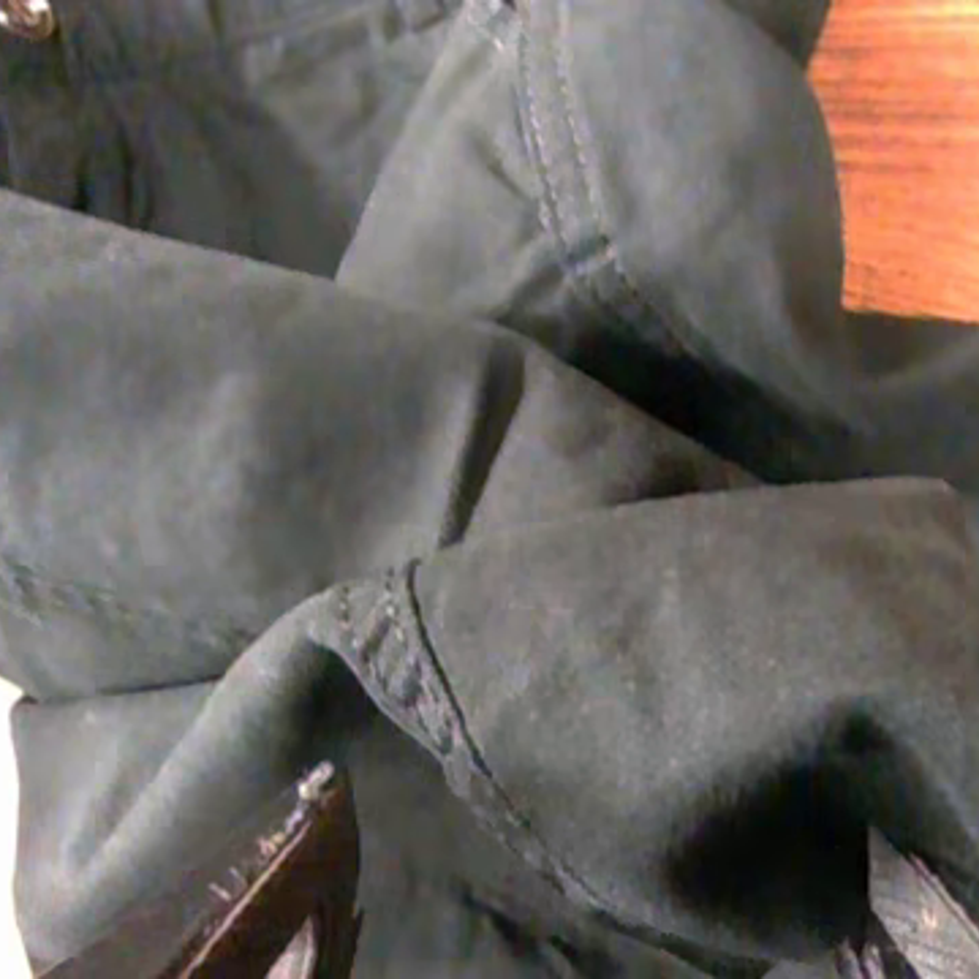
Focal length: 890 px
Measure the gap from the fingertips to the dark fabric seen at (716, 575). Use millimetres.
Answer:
28 millimetres
